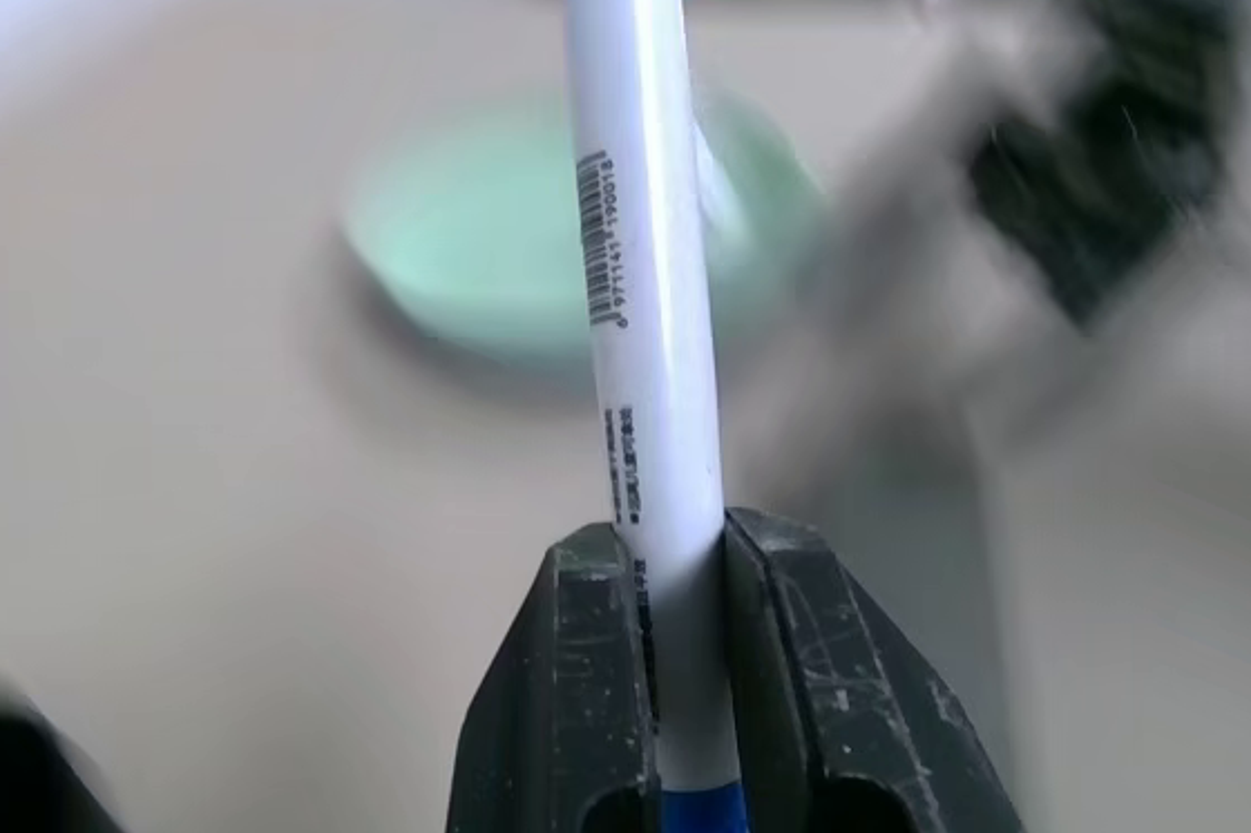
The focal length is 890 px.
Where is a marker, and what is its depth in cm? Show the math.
Location: (628, 65)
Endpoints: (603, 434), (715, 424)
Apparent size = √((715 - 603)² + (434 - 424)²) = 112 px
Real size ≈ 1.2 cm
Distance = focal length · real size / apparent size = 890 · 1.2 / 112 = 9.5 cm
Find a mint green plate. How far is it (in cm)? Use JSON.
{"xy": [418, 226], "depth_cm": 37.8}
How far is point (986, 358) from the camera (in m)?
0.31
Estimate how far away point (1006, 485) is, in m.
0.28
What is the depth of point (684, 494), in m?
0.09
